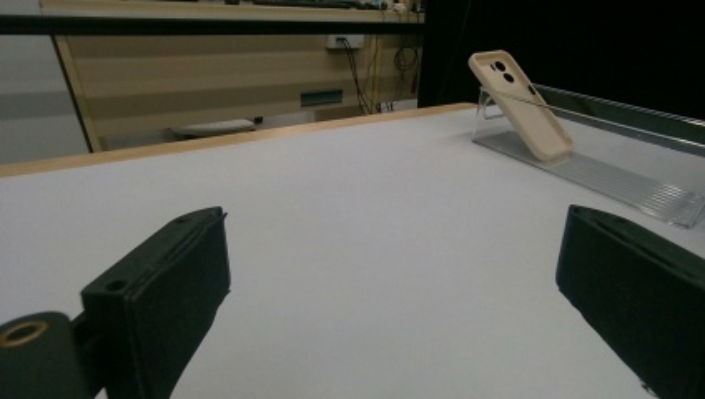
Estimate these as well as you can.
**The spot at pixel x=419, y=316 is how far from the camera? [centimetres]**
21.5 cm.

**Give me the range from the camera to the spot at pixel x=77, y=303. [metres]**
0.212 m.

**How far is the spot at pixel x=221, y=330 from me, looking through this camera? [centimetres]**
20.0 cm.

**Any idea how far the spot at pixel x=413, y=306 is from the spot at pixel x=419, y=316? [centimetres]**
0.9 cm.

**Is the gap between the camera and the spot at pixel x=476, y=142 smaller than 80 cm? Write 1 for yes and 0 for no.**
1

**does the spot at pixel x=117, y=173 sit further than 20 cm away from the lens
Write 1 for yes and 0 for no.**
1

